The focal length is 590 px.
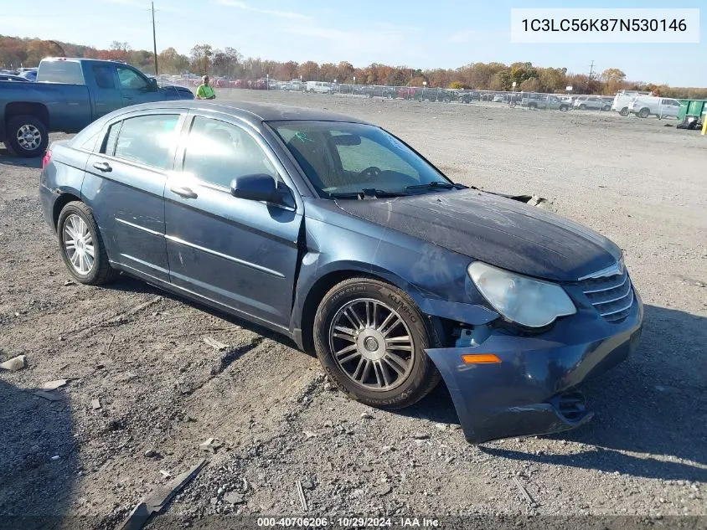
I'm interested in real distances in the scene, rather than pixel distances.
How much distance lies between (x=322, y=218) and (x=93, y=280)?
2639 mm

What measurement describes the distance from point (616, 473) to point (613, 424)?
48 cm

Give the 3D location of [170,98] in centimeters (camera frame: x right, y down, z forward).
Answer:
(-454, -414, 1470)

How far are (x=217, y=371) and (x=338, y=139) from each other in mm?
1924

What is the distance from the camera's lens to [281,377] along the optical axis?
3828 mm

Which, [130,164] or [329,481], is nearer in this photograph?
[329,481]

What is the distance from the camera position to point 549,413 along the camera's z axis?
294 centimetres

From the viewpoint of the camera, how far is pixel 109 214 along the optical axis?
476 cm

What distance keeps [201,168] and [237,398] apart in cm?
167

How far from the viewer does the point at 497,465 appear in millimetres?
3022

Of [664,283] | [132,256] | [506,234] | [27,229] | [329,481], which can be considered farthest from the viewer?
[27,229]

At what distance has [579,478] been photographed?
2.92 m

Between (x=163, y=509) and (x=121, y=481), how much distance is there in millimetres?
315

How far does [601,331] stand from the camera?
123 inches

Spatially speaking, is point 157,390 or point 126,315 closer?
point 157,390

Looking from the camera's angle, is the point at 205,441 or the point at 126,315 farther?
the point at 126,315

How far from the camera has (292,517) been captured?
8.48 feet

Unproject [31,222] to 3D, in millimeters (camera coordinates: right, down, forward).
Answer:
(-4021, -534, 7396)

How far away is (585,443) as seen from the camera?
3.21 m

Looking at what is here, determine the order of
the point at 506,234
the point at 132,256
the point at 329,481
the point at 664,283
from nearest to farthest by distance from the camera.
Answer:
the point at 329,481, the point at 506,234, the point at 132,256, the point at 664,283

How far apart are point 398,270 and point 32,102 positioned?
11711 mm

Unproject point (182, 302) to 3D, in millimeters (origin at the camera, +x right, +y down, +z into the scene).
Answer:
(-1442, 317, 4987)

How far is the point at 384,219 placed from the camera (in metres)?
3.51
